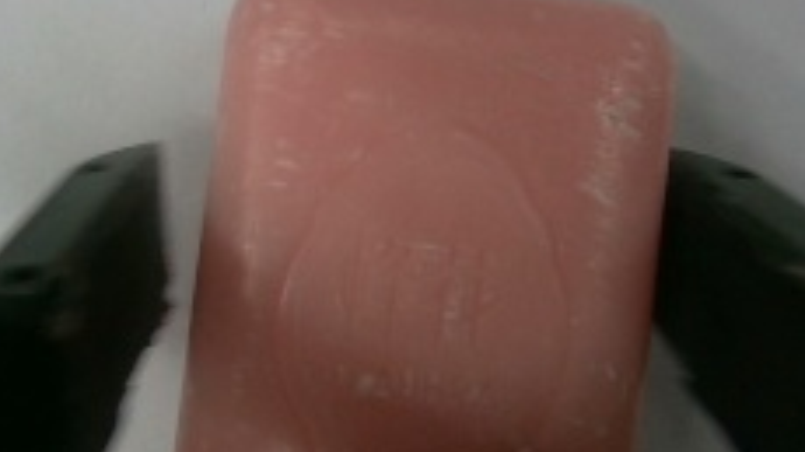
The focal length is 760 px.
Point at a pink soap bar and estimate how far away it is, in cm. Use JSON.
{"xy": [418, 331], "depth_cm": 7.2}
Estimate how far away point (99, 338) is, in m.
0.072
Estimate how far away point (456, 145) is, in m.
0.074
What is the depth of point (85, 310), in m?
0.068
